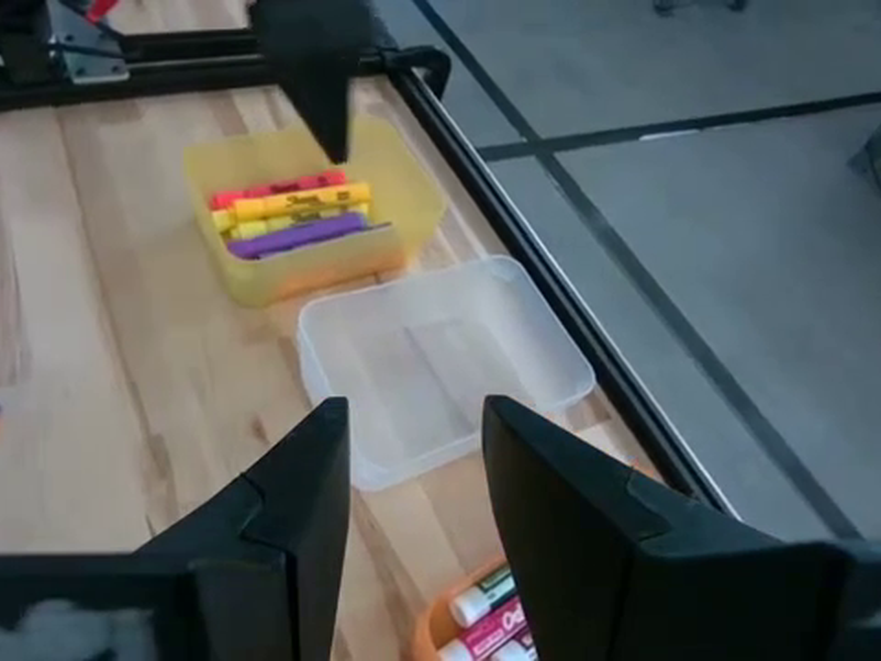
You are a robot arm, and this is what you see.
**If the photo were rotated 360 degrees, which side would the purple marker at column 307, row 232 end up on, right or left?
A. right B. left**
B

**If a grasp were aimed at the exact centre of this view, on which side of the gripper would the translucent yellow bin at column 234, row 164 be, left or right?
A. left B. right**
A

